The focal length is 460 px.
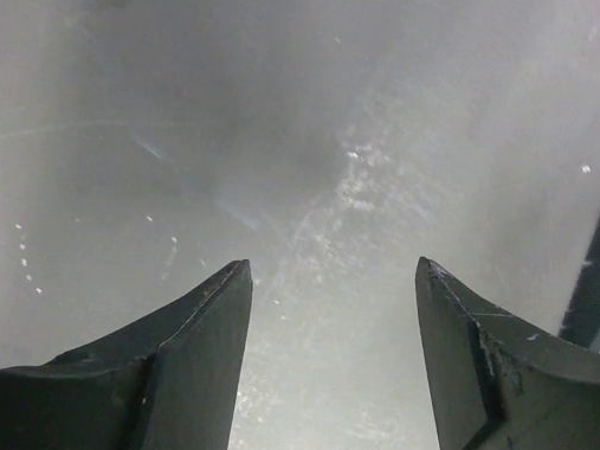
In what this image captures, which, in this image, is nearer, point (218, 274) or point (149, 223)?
point (218, 274)

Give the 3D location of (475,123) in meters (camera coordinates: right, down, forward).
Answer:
(0.070, -0.040, 0.179)

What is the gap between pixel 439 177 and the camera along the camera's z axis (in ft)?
0.613

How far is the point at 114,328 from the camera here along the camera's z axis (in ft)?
0.616

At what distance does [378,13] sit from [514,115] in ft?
0.234

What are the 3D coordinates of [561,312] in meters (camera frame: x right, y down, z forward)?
(0.138, 0.046, 0.235)

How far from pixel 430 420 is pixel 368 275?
0.351ft

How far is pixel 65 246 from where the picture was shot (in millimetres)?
170

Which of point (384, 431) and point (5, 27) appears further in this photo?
point (384, 431)

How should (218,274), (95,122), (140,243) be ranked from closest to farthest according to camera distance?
1. (218,274)
2. (95,122)
3. (140,243)

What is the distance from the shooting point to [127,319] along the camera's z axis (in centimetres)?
18.7

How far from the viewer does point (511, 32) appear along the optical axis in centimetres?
16.6

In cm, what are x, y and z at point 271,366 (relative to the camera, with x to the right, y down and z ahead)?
(-1.2, 6.4, 21.2)

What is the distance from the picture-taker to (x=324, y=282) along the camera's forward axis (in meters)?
0.198

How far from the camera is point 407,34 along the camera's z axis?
0.524 feet

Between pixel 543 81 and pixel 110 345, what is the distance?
0.179 m

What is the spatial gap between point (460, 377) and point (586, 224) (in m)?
0.159

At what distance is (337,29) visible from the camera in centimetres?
15.5

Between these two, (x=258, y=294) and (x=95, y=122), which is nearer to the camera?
(x=95, y=122)

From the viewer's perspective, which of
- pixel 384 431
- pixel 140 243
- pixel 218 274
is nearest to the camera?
pixel 218 274

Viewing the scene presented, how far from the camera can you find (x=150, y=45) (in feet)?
0.481

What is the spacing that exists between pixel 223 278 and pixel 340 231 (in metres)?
0.072
